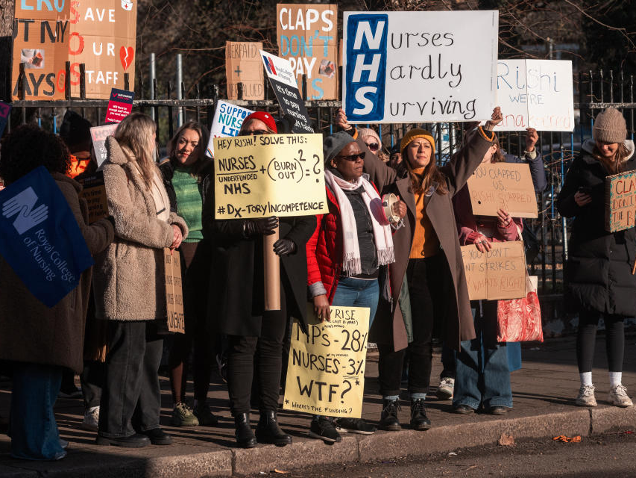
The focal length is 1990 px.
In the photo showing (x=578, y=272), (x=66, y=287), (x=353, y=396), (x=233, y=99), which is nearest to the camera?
(x=66, y=287)

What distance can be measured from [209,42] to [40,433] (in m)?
27.7

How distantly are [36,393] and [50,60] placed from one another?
6.27 m

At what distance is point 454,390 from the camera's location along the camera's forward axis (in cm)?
1387

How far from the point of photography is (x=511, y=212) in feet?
45.0

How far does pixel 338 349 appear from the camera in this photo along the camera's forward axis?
11930 mm

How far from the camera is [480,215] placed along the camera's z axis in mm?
13821

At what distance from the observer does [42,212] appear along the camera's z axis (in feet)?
32.6

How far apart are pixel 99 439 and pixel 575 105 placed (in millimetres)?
10539

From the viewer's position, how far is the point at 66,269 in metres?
9.89

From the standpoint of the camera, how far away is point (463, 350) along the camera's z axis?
45.0 ft

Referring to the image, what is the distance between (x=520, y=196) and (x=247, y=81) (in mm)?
4612

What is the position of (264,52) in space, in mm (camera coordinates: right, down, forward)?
(-354, -1227, 13094)

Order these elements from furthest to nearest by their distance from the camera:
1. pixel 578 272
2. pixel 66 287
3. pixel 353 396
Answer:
1. pixel 578 272
2. pixel 353 396
3. pixel 66 287

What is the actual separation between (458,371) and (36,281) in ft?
15.1

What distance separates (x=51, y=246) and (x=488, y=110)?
573 cm

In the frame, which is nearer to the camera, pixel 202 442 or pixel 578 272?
pixel 202 442

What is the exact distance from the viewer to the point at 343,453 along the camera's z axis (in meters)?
11.7

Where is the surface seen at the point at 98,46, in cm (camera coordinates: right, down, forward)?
(-183, -160, 1653)

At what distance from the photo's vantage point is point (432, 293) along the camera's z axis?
42.1 ft

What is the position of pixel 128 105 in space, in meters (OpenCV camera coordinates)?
(-1.46, -1.02, 15.28)

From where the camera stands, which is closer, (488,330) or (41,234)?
(41,234)

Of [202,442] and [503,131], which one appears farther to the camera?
[503,131]
